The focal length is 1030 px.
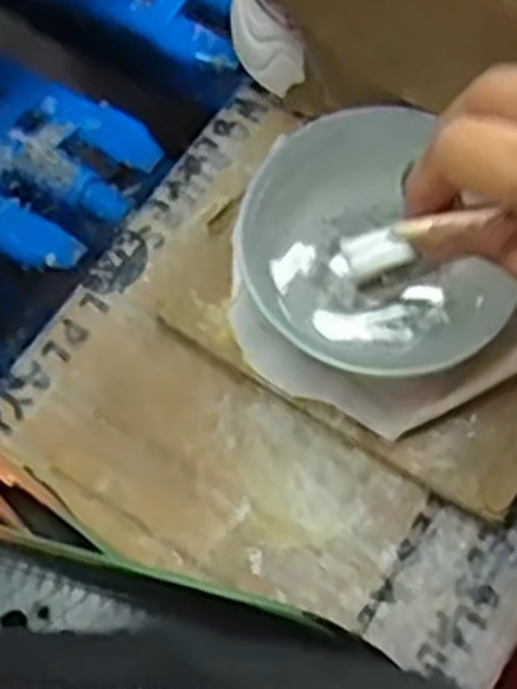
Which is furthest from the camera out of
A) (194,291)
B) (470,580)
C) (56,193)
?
(56,193)

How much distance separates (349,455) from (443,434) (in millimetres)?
39

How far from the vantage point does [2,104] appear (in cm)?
54.1

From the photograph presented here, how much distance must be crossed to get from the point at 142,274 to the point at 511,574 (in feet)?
0.669

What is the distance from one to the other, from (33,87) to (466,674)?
1.210 feet

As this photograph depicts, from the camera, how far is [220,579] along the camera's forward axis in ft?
1.336

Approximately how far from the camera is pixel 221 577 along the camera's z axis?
1.336ft

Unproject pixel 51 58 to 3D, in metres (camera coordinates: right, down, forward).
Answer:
(-0.162, -0.226, 0.827)

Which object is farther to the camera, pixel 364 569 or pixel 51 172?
pixel 51 172

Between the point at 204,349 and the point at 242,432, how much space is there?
3.9 cm

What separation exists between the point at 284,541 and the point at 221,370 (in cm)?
7.7

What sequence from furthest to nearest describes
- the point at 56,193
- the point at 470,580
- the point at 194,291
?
the point at 56,193, the point at 194,291, the point at 470,580

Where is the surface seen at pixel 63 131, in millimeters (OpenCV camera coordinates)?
(-99, -109, 537)

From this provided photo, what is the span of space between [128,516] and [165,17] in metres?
0.286

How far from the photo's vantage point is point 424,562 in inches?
16.08

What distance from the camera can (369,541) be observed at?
408mm

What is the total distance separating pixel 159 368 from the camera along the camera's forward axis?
0.443m

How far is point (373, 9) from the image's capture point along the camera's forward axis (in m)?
0.350

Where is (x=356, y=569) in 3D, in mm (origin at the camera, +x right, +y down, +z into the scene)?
(39, 89, 405)

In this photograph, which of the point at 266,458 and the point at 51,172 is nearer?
the point at 266,458

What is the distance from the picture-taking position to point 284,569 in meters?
0.405

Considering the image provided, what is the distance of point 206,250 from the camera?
45.9 centimetres
